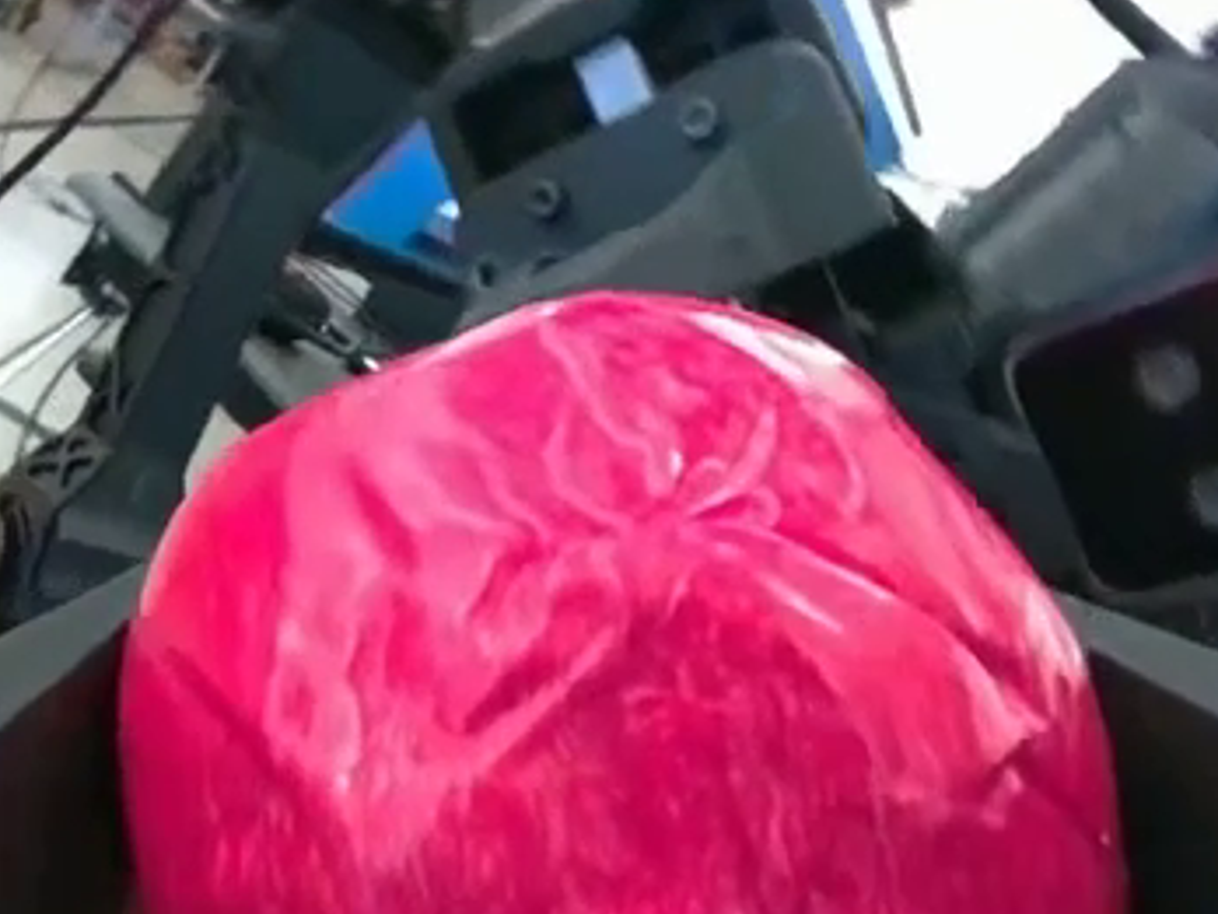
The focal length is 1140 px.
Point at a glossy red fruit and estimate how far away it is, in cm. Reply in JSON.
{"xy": [617, 758], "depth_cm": 6.9}
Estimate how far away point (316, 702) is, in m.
0.073
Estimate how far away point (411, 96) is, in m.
0.466
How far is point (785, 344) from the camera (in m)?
0.085
